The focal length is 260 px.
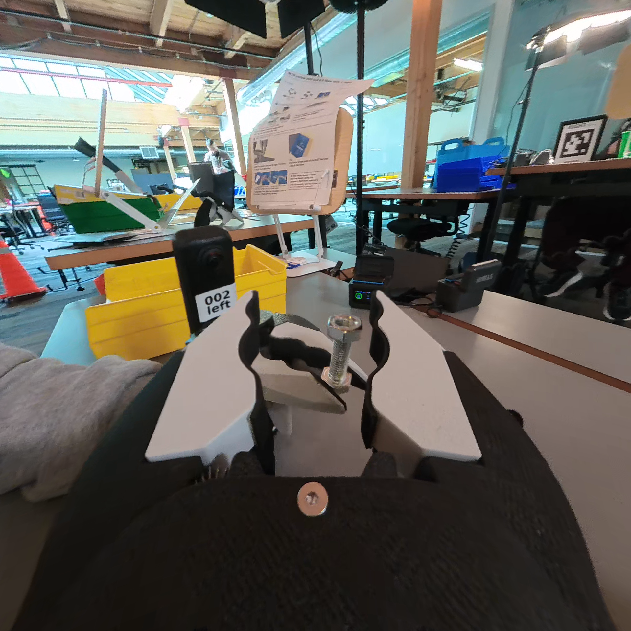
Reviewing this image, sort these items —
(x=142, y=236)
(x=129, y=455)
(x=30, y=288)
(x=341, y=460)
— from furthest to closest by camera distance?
(x=30, y=288)
(x=142, y=236)
(x=341, y=460)
(x=129, y=455)

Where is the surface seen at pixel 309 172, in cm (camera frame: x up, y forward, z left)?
(36.4, 67.5, 1.6)

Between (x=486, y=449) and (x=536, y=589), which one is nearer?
(x=536, y=589)

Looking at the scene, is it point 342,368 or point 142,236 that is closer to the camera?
point 342,368

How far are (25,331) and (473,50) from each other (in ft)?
18.69

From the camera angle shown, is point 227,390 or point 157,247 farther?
point 157,247

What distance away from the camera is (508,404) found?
0.28m

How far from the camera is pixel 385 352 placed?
9.4 cm

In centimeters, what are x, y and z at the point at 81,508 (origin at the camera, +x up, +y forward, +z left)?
(-3.8, 5.2, 4.6)

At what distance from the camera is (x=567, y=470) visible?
220mm

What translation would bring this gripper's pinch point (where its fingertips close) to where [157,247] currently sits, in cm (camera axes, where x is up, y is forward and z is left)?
(16.6, 54.7, 41.8)

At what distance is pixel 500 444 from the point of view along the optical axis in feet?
0.21

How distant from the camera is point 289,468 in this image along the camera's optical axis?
0.777 feet

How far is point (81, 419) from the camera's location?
232 mm

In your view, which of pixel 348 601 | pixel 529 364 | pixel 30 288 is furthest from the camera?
pixel 30 288

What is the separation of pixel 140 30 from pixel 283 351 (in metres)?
6.75

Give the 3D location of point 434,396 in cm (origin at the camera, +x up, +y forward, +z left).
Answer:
(-2.3, 7.5, -3.4)

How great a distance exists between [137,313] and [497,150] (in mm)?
2428

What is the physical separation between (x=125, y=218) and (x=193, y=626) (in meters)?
1.22

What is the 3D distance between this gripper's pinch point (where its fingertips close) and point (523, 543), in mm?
125

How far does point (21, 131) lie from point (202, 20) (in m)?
3.59

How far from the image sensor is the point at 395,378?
0.266 feet

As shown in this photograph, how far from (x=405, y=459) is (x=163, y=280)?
0.59m

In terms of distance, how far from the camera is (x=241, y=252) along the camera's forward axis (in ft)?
1.98

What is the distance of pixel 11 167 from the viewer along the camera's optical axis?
4.66m

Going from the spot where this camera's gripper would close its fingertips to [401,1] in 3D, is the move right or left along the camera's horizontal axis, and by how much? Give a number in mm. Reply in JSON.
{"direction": "right", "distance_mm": 1121}

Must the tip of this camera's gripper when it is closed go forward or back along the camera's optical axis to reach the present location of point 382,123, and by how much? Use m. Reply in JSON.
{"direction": "forward", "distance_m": 4.094}
